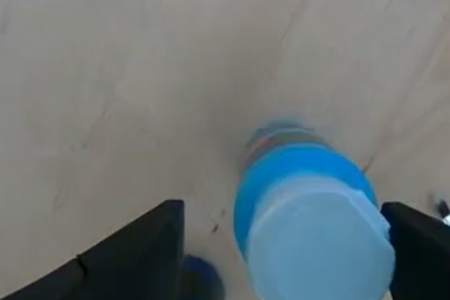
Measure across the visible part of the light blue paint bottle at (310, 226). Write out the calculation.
Actual size: about 2.7 cm
Endpoints: (240, 252), (375, 202)
Size in pixels = sqrt((375 - 240)^2 + (252 - 202)^2) = 144 px
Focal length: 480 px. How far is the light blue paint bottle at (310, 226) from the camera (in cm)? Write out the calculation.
Depth = focal length * actual size / size in pixels = 480 * 2.7 / 144 = 9.0 cm
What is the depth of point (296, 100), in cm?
18.1
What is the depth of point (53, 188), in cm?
18.8
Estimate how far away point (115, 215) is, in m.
0.189
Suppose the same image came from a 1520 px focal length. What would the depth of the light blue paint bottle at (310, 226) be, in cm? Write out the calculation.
Depth = focal length * actual size / size in pixels = 1520 * 2.7 / 144 = 28.5 cm
